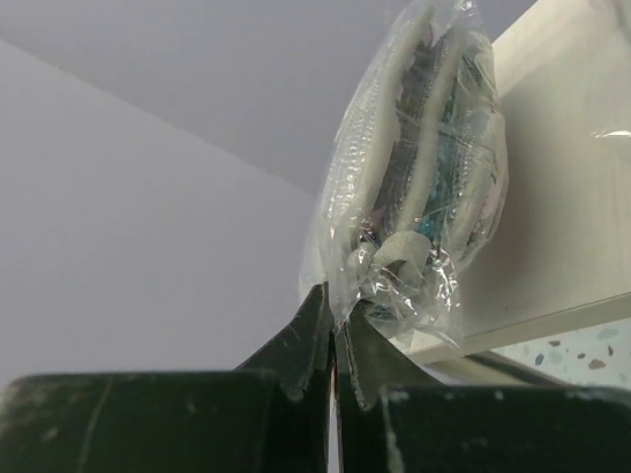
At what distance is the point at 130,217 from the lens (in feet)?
1.86

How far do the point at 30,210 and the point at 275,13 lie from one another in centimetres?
34.8

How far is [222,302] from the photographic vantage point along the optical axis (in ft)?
1.89

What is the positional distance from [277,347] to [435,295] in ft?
0.18

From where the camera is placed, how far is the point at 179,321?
54.7 centimetres

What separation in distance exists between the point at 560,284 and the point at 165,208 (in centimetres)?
51.5

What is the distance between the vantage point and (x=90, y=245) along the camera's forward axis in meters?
0.54

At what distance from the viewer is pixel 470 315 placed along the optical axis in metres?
0.20

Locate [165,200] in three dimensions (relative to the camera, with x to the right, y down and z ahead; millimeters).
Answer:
(-192, -47, 592)

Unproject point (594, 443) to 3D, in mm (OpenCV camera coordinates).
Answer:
(19, 14, 29)

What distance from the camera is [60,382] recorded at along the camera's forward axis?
3.4 centimetres

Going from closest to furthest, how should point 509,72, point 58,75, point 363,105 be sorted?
1. point 363,105
2. point 509,72
3. point 58,75

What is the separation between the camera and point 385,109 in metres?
0.14

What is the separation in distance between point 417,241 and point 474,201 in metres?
0.03

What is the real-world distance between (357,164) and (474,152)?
0.126ft

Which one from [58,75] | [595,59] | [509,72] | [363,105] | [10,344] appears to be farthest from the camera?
[58,75]

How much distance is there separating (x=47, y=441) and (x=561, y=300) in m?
0.17

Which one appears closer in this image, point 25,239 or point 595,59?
point 595,59

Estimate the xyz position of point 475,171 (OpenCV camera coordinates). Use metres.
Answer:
(0.050, -0.020, 0.138)

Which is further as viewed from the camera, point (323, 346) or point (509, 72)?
point (509, 72)

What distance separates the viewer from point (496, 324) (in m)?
0.18

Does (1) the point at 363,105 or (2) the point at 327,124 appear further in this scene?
(2) the point at 327,124

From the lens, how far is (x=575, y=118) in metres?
0.19
